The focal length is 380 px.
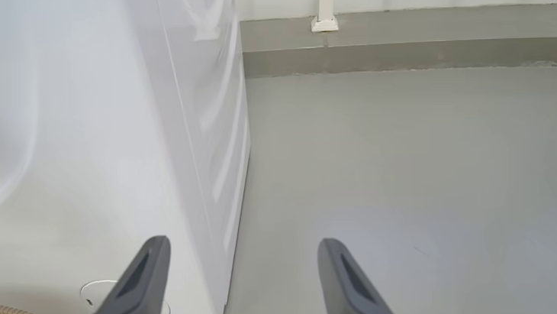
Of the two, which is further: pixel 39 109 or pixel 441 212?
pixel 441 212

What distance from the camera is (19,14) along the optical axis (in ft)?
0.719

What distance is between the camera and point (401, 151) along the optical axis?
2.422 feet

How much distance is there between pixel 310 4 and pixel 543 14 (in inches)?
23.50

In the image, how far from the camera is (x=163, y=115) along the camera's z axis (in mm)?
257

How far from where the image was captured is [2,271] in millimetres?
376

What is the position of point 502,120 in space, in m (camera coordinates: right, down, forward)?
(0.443, -0.071, 0.804)

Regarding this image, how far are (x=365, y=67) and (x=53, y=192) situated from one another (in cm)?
82.9

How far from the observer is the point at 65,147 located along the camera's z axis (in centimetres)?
26.4

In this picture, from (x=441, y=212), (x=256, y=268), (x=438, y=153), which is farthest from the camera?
(x=438, y=153)

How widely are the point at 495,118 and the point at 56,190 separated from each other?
2.666 ft

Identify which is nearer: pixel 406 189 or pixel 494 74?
pixel 406 189

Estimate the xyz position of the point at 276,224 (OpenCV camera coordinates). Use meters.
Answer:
(-0.004, 0.108, 0.599)

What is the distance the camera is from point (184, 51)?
0.991ft

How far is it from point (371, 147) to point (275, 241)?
0.296m

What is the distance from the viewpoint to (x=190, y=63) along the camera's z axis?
1.049 ft

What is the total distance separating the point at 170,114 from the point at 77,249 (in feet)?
0.619

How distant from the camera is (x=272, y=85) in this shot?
3.181 feet

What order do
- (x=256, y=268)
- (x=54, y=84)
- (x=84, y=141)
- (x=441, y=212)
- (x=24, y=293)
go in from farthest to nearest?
(x=441, y=212) > (x=256, y=268) > (x=24, y=293) > (x=84, y=141) > (x=54, y=84)

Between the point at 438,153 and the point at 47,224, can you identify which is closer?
the point at 47,224

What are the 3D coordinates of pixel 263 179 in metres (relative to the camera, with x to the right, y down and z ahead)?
(-0.028, 0.041, 0.684)

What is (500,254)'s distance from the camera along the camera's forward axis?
55.0 cm

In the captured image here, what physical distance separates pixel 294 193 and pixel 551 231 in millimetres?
380
